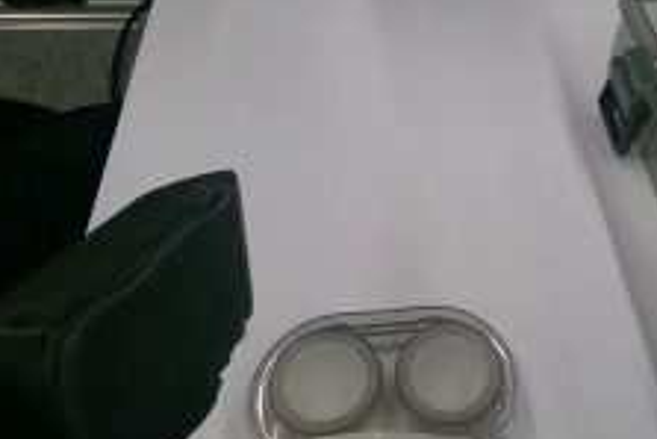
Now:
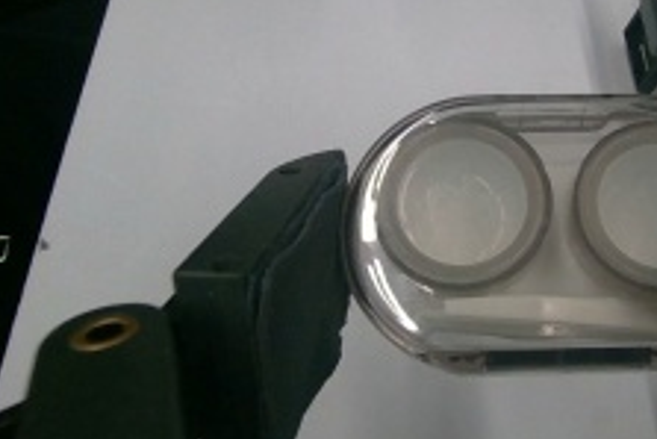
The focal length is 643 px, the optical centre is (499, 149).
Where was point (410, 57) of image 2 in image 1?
[405, 136]
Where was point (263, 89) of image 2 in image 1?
[270, 173]
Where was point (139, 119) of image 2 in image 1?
hidden
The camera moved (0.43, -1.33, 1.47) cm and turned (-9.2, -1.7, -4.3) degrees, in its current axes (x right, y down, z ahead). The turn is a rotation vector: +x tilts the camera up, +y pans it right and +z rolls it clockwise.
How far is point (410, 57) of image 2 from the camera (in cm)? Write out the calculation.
Match in image 1: (405, 136)
Lens distortion: small
Without the rotation = (405, 136) rotated by (9.2, 1.7, 4.3) degrees = (428, 25)
Disparity in y = 25 - 57 = -32 px
Pixels from centre = 25 - 149 = -124 px
Depth = (focal length * move down - pixels from centre * move ahead) / disparity = (643 * (-1.33) - (-124) * 1.47) / (-32) = (-855.19 - (-182.28)) / (-32) = -672.91 / (-32) = 21.0 cm
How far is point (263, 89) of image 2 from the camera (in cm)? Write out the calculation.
Match in image 1: (270, 173)
Lens distortion: small
Without the rotation = (270, 173) rotated by (9.2, 1.7, 4.3) degrees = (292, 53)
Disparity in y = 53 - 89 = -36 px
Pixels from centre = 53 - 149 = -96 px
Depth = (focal length * move down - pixels from centre * move ahead) / disparity = (643 * (-1.33) - (-96) * 1.47) / (-36) = (-855.19 - (-141.12)) / (-36) = -714.07 / (-36) = 19.8 cm
